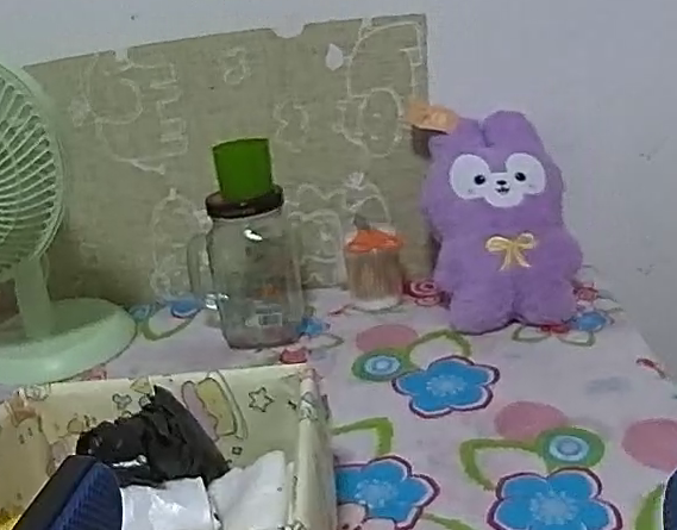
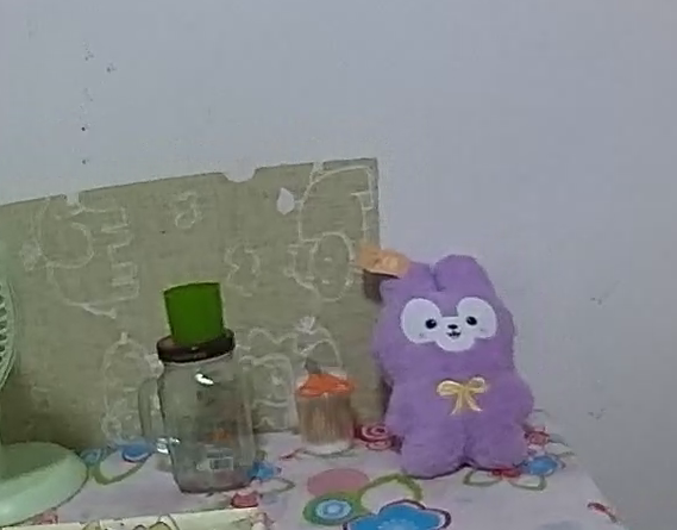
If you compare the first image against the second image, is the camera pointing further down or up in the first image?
Down
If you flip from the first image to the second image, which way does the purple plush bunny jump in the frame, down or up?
Down
